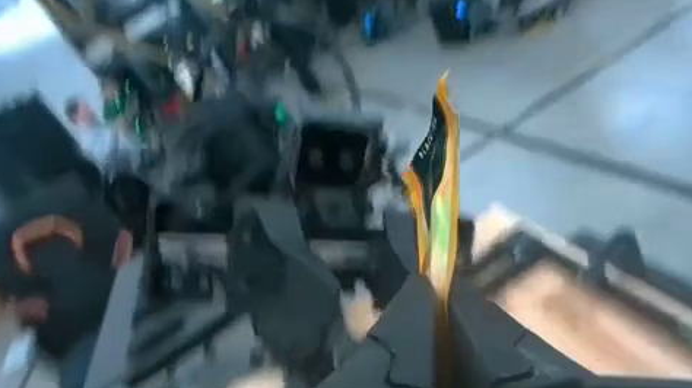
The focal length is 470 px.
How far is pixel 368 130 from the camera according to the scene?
27.9cm

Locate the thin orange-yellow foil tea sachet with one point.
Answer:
(432, 169)

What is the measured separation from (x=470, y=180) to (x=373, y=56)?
10.810 ft

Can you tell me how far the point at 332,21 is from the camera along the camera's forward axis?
574.6cm

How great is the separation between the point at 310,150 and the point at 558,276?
1.666 ft

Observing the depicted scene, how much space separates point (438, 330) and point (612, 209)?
2.158 metres

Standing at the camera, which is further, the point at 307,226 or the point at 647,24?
the point at 647,24

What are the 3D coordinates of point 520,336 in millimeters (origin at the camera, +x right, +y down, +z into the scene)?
(27, 22, 71)

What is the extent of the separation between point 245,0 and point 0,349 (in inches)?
138.85

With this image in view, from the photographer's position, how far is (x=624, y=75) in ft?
9.288

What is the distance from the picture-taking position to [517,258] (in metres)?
0.687

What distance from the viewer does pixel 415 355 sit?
66mm

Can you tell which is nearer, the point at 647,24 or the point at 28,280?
the point at 28,280

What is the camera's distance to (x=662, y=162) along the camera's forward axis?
6.583 feet

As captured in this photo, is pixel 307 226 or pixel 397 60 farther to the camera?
pixel 397 60

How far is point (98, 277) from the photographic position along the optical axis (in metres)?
2.038

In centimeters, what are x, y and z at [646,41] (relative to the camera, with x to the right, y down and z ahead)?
(201.3, -102.5, 304.3)

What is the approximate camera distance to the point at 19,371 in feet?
5.963
